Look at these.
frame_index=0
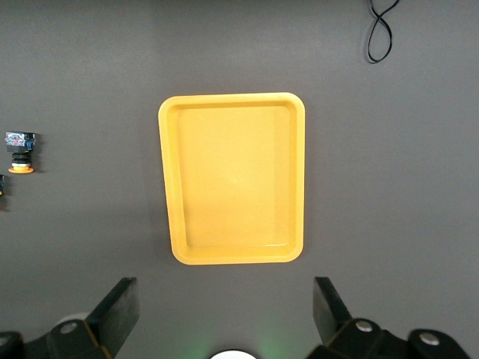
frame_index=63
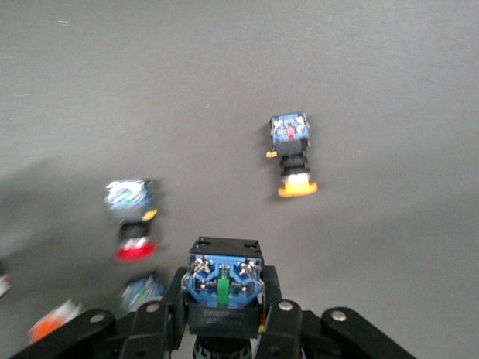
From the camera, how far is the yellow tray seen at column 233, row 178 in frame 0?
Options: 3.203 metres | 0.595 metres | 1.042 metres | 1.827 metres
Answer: 0.595 metres
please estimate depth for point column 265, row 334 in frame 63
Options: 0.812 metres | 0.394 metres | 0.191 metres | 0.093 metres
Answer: 0.093 metres
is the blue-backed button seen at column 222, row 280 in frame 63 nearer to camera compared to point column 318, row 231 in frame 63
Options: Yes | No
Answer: Yes
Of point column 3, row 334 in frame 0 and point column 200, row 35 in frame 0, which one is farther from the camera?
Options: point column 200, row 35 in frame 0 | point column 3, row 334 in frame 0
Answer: point column 200, row 35 in frame 0
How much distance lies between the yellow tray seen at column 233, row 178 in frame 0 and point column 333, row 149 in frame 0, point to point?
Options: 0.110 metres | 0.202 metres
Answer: 0.202 metres
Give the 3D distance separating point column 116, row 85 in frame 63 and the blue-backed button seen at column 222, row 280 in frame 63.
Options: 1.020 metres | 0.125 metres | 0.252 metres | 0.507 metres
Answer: 0.252 metres
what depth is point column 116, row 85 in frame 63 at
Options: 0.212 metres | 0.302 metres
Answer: 0.302 metres
